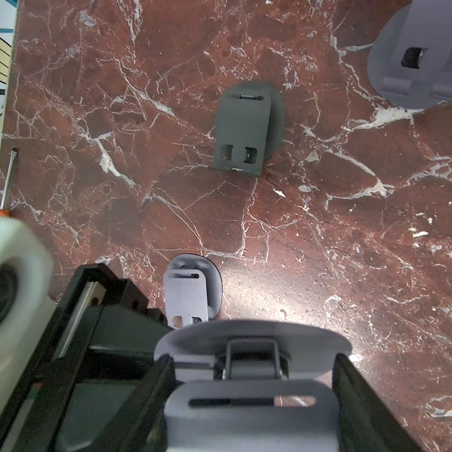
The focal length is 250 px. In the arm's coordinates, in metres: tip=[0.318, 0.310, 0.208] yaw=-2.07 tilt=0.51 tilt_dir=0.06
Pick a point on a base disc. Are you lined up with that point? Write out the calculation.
Base disc: at (251, 336)
Spot straight below the gripper: (252, 367)
Gap right in the picture ≈ 0.000 m
Gap up in the picture ≈ 0.011 m
Picture right, in the arm's axes = (cos(yaw), sin(yaw)) = (cos(-2.07), sin(-2.07)) = (-0.479, -0.878)
Picture up, in the arm's axes = (-sin(yaw), cos(yaw)) = (0.878, -0.479)
Move = gap right * picture right + gap up * picture up = 0.000 * (-0.479, -0.878) + 0.011 * (0.878, -0.479) = (0.010, -0.005) m
New position = tip + move = (0.318, 0.310) + (0.010, -0.005) = (0.328, 0.305) m
Distance to move = sqrt(0.010^2 + (-0.005)^2) = 0.011 m
Lined up (within 0.02 m)? 0.011 < 0.02, so yes
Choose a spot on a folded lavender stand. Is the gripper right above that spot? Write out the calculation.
Folded lavender stand: at (191, 297)
Spot straight below the gripper: (252, 367)
Gap right in the picture ≈ -0.132 m
Gap up in the picture ≈ -0.044 m (as if seen from straight overhead; perspective puts the point's pixel above the landing spot)
Picture right, in the arm's axes = (cos(yaw), sin(yaw)) = (cos(-2.07), sin(-2.07)) = (-0.479, -0.878)
Picture up, in the arm's axes = (-sin(yaw), cos(yaw)) = (0.878, -0.479)
Move = gap right * picture right + gap up * picture up = -0.132 * (-0.479, -0.878) + (-0.044) * (0.878, -0.479) = (0.025, 0.137) m
New position = tip + move = (0.318, 0.310) + (0.025, 0.137) = (0.343, 0.447) m
Distance to move = sqrt(0.025^2 + 0.137^2) = 0.139 m
Lined up (within 0.02 m)? 0.139 >= 0.02, so no
